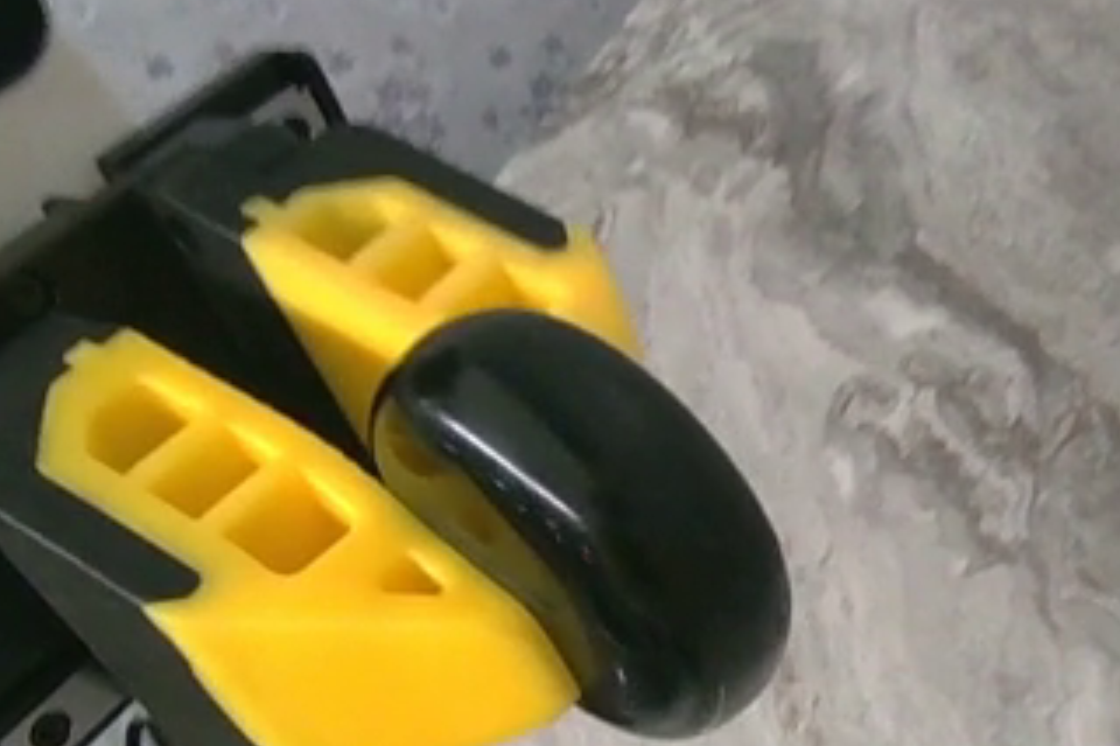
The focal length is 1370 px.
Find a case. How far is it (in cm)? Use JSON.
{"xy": [593, 534], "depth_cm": 12.4}
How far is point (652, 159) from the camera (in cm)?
62.8
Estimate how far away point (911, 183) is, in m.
0.520
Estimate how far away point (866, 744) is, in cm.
42.1
